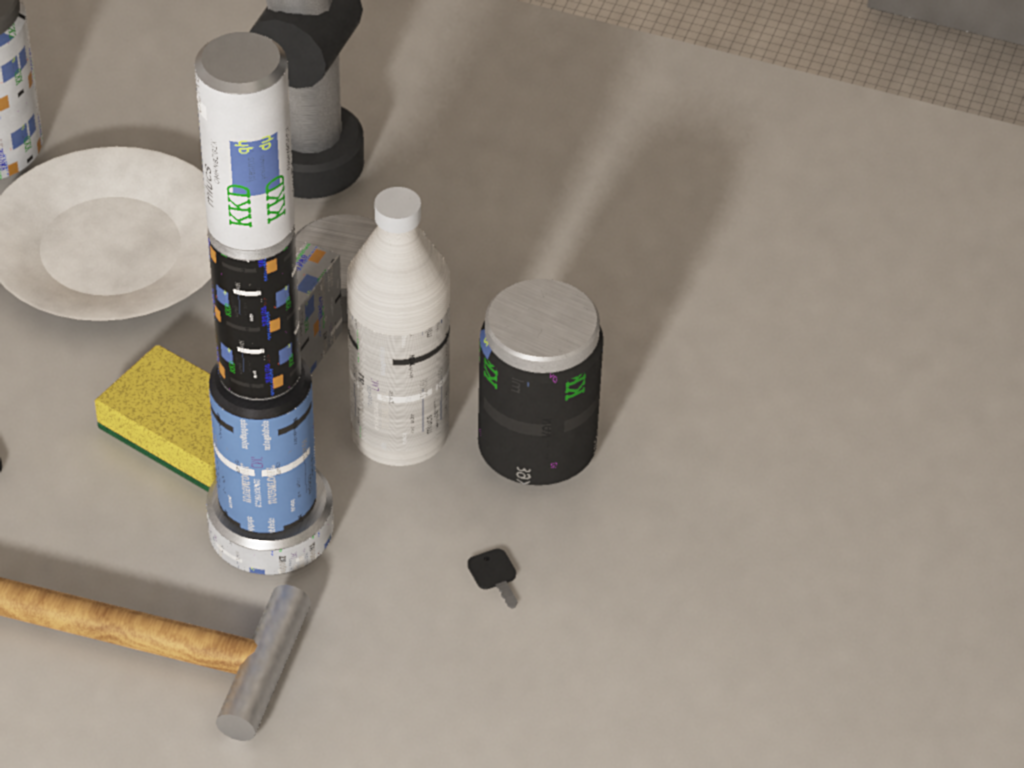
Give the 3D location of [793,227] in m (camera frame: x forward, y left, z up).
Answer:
(2.166, -0.213, 0.118)

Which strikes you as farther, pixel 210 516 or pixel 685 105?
pixel 685 105

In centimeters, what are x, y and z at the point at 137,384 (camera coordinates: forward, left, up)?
(200.3, 26.2, 0.0)

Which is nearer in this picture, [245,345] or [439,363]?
[245,345]

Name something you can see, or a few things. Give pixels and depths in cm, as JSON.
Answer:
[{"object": "can", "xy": [264, 455], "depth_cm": 184.3}, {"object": "jar", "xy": [539, 382], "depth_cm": 190.2}]

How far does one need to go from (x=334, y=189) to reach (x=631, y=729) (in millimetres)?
535

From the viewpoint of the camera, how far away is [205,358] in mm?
2061

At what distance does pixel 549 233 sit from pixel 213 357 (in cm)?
27.7

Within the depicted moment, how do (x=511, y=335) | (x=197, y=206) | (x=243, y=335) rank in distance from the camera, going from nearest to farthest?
(x=243, y=335), (x=511, y=335), (x=197, y=206)

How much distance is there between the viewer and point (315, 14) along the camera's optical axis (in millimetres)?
2066

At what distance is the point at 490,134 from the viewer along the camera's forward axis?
2.23 metres

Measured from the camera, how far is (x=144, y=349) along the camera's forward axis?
2.07 metres

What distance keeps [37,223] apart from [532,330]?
1.459ft

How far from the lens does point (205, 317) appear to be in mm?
2089

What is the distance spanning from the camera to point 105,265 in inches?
83.34

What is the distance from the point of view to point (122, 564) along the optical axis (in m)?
1.93

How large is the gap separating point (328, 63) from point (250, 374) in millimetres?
359

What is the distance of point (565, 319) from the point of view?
1.92 m
